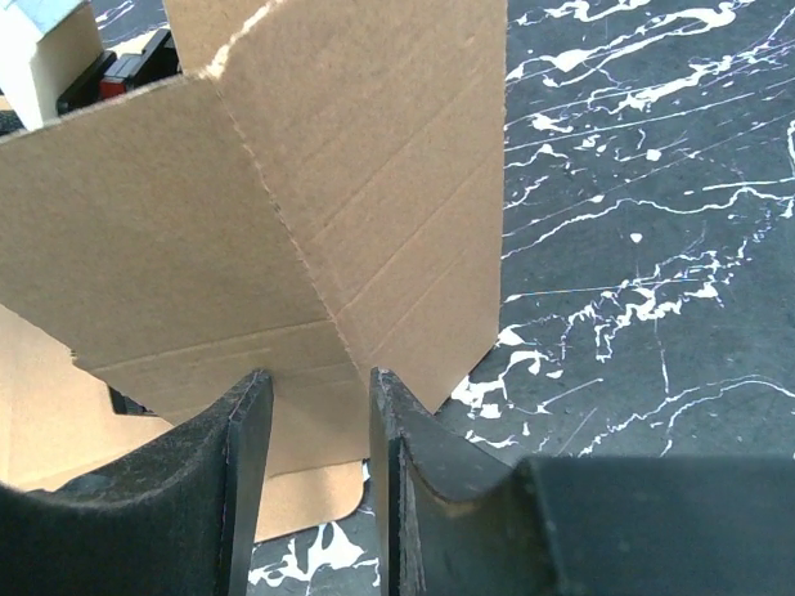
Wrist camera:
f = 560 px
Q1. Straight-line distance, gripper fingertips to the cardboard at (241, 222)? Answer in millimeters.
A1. About 59 mm from the cardboard at (241, 222).

